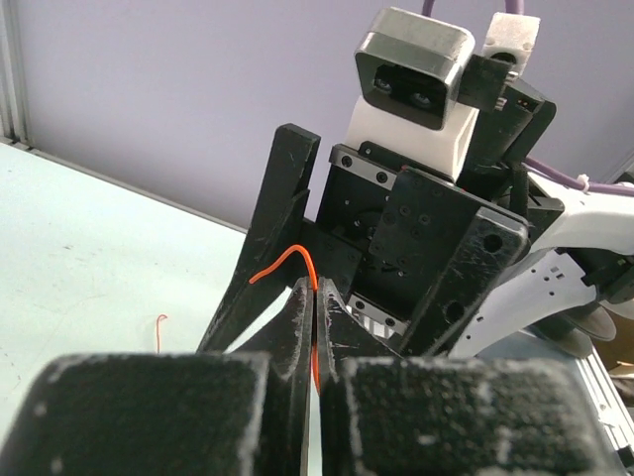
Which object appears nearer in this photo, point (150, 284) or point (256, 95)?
point (150, 284)

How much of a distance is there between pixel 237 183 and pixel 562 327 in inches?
30.60

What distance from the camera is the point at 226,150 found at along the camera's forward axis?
28.33 inches

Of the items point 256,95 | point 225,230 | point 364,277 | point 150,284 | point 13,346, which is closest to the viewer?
point 364,277

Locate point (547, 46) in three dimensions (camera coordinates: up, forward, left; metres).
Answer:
(0.283, 0.556, -0.330)

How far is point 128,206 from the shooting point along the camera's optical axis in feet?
2.244

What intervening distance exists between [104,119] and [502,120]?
721 mm

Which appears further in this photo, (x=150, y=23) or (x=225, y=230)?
(x=225, y=230)

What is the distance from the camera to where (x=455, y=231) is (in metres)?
0.179

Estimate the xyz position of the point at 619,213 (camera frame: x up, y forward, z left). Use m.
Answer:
(0.024, 0.340, -0.265)

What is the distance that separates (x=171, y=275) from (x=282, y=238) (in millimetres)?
475

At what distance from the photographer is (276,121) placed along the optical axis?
2.214 feet

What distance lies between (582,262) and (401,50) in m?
0.402

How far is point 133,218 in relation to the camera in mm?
669

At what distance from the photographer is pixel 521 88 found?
8.04 inches

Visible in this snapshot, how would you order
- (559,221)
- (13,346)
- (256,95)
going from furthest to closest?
(256,95) → (13,346) → (559,221)

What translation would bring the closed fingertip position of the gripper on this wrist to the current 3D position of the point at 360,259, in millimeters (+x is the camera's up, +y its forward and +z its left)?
(8, 61, -23)

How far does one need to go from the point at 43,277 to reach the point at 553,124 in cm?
80.7

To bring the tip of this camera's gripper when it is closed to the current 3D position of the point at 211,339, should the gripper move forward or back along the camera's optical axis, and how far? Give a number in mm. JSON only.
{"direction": "forward", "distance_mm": 31}

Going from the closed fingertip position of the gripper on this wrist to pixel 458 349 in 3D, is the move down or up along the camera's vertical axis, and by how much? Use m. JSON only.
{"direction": "down", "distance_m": 0.118}

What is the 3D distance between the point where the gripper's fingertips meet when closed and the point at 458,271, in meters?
0.062

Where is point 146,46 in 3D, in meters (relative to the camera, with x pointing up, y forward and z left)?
(0.315, 0.620, 0.282)

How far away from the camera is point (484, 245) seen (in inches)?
6.28

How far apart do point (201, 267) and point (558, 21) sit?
0.646m

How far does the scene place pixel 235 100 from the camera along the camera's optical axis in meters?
0.661

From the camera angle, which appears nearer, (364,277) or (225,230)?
(364,277)

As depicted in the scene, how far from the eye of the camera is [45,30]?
0.623m
